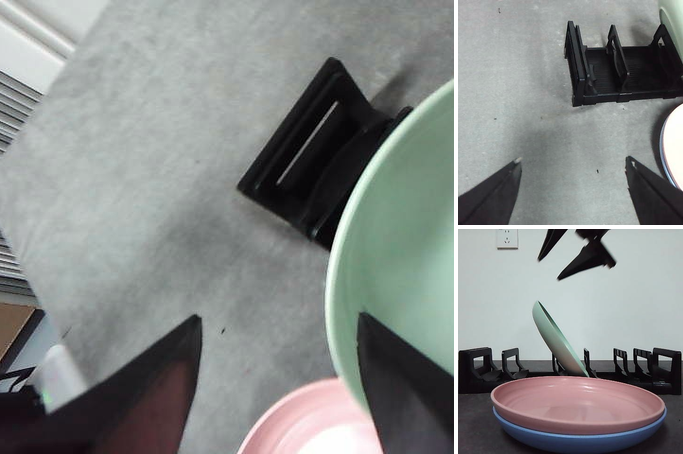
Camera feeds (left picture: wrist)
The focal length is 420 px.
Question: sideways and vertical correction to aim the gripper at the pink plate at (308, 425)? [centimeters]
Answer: right by 2.2, down by 17.1

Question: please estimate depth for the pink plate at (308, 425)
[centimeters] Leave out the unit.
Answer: 30.5

